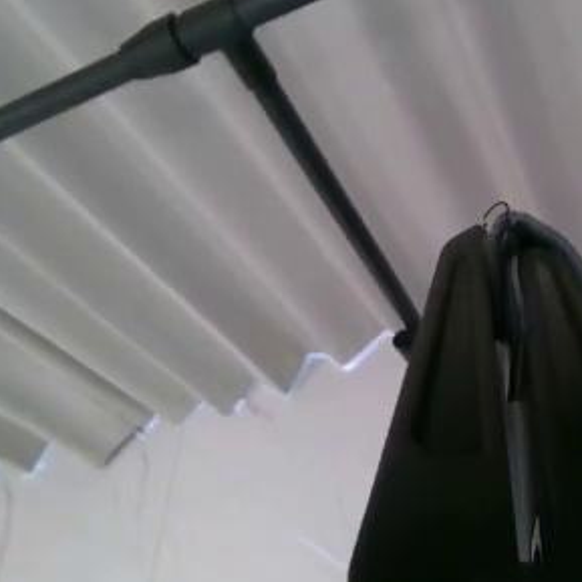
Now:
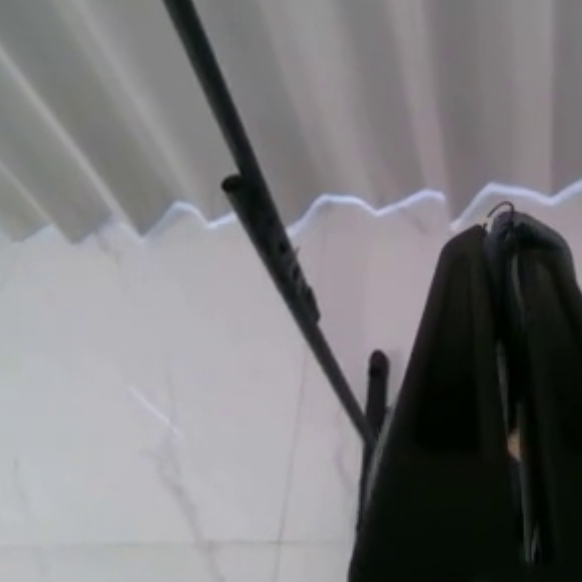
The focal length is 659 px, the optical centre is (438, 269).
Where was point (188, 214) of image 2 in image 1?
[322, 362]
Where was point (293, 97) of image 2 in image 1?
[397, 229]
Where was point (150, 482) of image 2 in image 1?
out of view
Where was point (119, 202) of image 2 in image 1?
[259, 367]
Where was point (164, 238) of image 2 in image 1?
[305, 390]
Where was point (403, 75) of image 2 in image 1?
[495, 180]
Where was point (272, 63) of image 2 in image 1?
[373, 204]
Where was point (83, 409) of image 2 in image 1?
[275, 573]
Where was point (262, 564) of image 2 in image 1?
out of view
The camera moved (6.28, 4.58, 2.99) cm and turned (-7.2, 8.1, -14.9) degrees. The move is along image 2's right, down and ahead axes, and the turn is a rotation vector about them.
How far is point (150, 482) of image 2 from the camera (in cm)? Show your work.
Same point in image 1: out of view, so can't triangulate
Depth by eye ≈ 125.6 cm
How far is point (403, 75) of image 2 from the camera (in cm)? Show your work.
Same point in image 1: (495, 180)
Lens distortion: small
Corrected for the turn = (495, 180) rotated by (7.2, -8.1, 14.9) degrees = (435, 101)
Shift in x = 435 - 403 = 32 px
Pixels from centre = 435 - 438 = -3 px
Depth = (focal length · move right - pixels from centre · move ahead) / shift = (659 · 6.28 - (-3) · 2.99) / 32 = (4138.52 - (-8.97)) / 32 = 4147.49 / 32 = 129.6 cm
